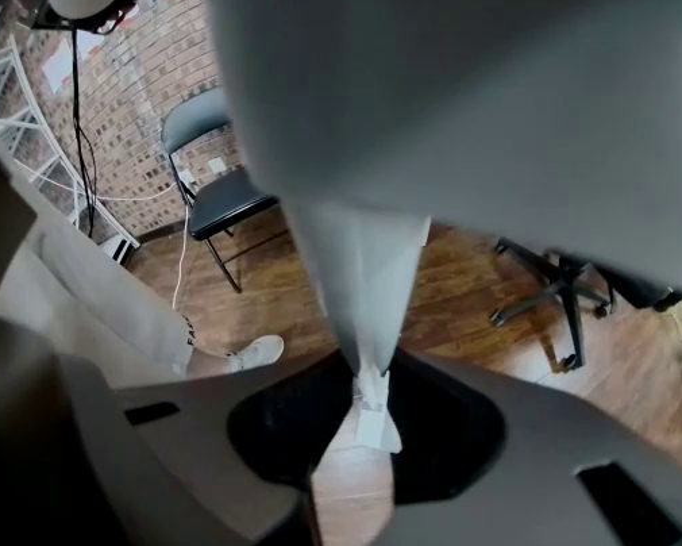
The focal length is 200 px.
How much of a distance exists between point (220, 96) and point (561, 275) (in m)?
1.593

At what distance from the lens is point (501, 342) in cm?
62.5

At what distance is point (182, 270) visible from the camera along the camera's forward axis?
1.175 m

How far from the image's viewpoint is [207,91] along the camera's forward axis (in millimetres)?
621

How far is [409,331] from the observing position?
0.740 meters

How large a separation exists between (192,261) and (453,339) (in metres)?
1.502

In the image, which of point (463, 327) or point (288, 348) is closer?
point (463, 327)

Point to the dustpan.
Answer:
(482, 62)

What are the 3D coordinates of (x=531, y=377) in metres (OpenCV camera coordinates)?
(0.674, 0.418, 0.527)

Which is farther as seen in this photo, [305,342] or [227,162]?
[227,162]

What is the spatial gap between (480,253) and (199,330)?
142.2 centimetres

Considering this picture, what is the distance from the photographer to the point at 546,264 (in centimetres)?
58.6

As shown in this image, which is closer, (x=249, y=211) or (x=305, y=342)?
(x=249, y=211)

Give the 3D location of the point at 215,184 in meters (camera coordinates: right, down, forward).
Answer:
(-0.604, -0.394, 0.845)

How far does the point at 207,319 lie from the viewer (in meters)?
0.952

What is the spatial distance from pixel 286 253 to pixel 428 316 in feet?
2.484

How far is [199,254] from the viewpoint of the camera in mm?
1223

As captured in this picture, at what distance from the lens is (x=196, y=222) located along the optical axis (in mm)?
693
